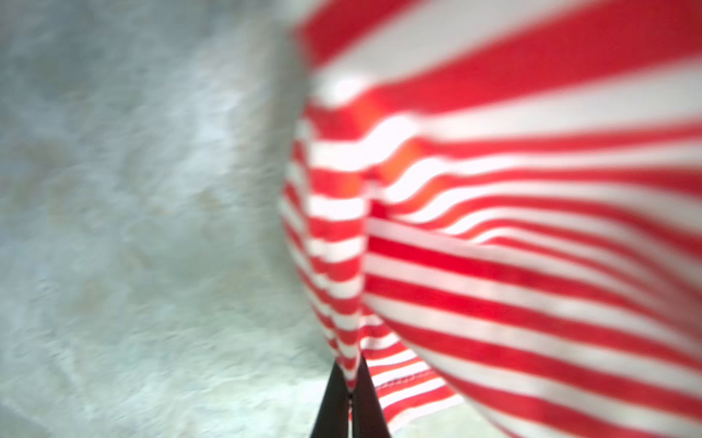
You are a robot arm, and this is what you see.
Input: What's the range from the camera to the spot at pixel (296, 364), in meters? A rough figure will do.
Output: 0.10 meters.
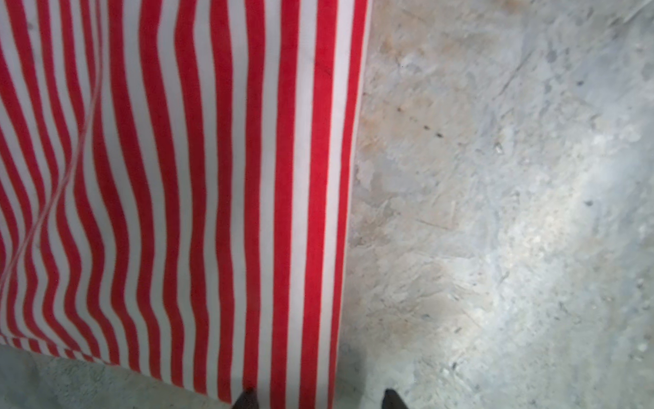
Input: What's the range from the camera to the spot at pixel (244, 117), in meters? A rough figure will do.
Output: 0.10 meters.
